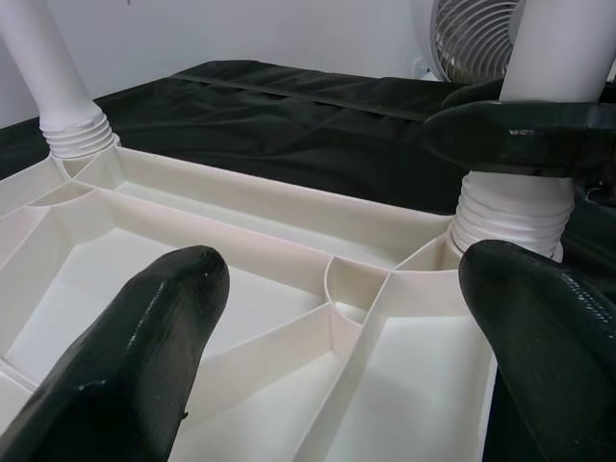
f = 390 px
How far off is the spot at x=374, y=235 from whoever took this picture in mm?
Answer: roughly 239 mm
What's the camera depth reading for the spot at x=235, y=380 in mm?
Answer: roughly 169 mm
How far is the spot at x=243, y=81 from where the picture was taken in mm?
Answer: roughly 609 mm
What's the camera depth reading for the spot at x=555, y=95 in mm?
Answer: roughly 146 mm
